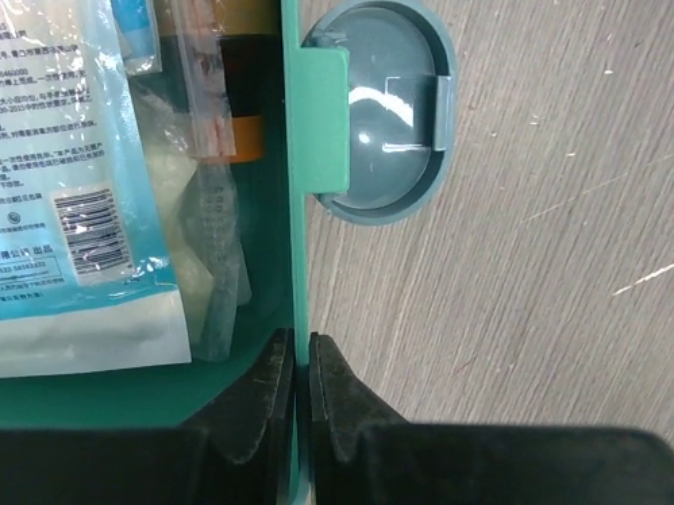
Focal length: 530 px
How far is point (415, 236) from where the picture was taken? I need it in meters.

Around 0.241 m.

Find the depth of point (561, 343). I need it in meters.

The camera is 0.265 m from point (561, 343).

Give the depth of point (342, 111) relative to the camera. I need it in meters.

That's 0.118 m.

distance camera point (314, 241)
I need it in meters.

Approximately 0.237 m.

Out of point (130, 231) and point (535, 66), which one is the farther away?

Farther: point (535, 66)

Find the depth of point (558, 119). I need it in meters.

Roughly 0.230 m.

